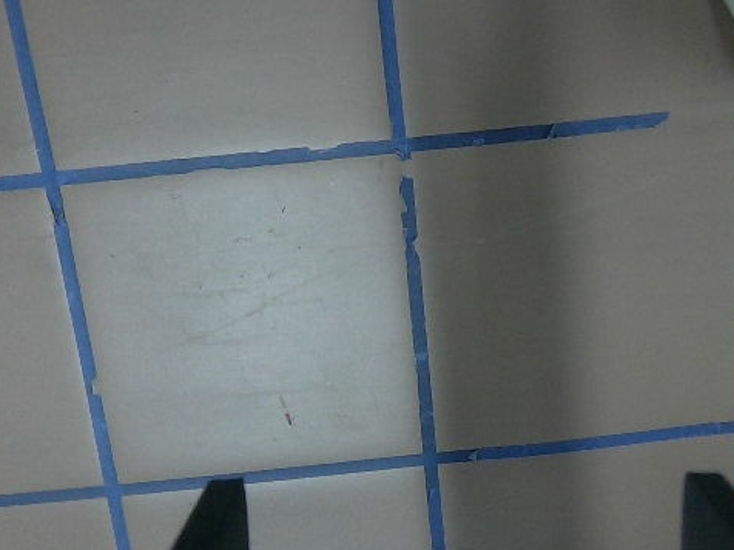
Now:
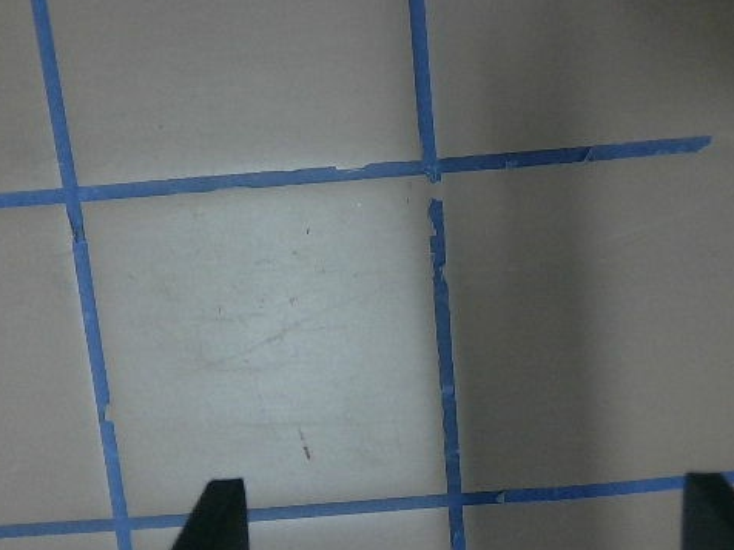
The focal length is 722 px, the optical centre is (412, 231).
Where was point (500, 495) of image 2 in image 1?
[473, 453]
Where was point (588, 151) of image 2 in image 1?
[551, 128]
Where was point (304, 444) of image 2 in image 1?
[286, 411]
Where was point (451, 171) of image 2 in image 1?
[420, 150]
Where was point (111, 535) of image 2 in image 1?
[103, 501]
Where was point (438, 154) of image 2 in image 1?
[408, 134]
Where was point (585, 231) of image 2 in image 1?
[549, 205]
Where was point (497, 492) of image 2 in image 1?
[470, 450]
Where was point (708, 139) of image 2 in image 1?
[666, 115]
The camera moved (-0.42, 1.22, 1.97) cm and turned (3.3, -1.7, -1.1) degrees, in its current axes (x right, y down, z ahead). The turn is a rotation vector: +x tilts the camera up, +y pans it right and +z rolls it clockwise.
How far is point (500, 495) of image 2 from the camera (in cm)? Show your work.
Match in image 1: (473, 453)
Lens distortion: small
Without the rotation = (473, 453) rotated by (-3.3, 1.7, 1.1) degrees = (491, 501)
Shift in x = 491 − 500 = -9 px, too small to triangulate
Estimated depth ≈ 51.3 cm
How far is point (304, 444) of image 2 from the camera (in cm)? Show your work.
Match in image 1: (286, 411)
Lens distortion: small
Without the rotation = (286, 411) rotated by (-3.3, 1.7, 1.1) degrees = (302, 453)
Shift in y = 453 − 444 = 9 px, too small to triangulate
Estimated depth ≈ 50.4 cm
